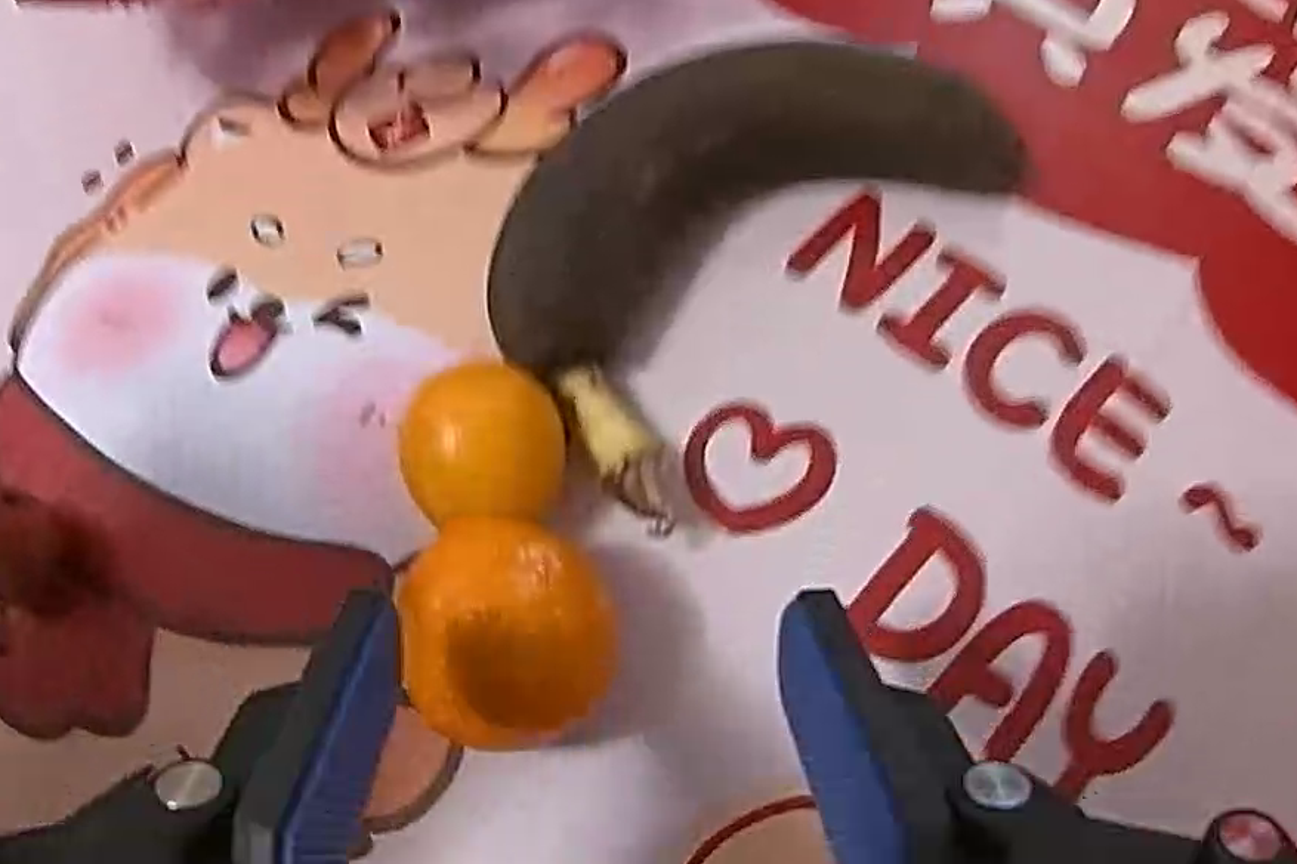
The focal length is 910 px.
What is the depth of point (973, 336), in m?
0.186
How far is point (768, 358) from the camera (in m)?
0.192
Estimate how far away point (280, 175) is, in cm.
24.3
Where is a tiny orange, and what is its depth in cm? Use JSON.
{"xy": [508, 620], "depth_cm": 14.1}
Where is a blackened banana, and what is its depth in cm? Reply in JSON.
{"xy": [713, 132], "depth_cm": 19.2}
